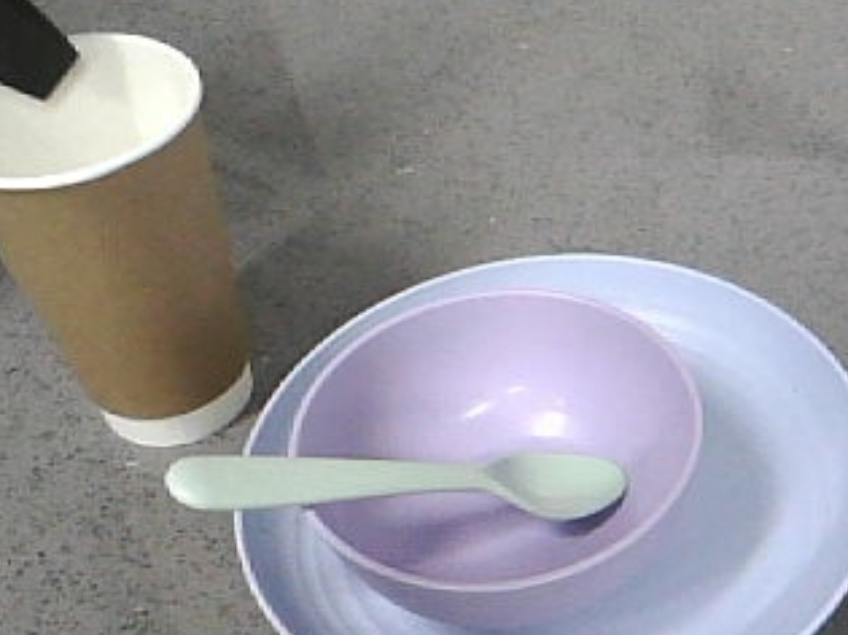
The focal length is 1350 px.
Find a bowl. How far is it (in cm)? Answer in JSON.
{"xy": [467, 380], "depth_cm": 48.2}
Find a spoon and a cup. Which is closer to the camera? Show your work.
Spoon: pixel (563, 488), depth ~ 44.6 cm
Cup: pixel (84, 181), depth ~ 40.1 cm
Comparison: 40.1 < 44.6
Closer: cup
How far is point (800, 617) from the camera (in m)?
0.401
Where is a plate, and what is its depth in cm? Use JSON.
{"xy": [773, 528], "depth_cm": 45.6}
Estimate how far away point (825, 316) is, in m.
0.540
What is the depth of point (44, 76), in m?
0.448
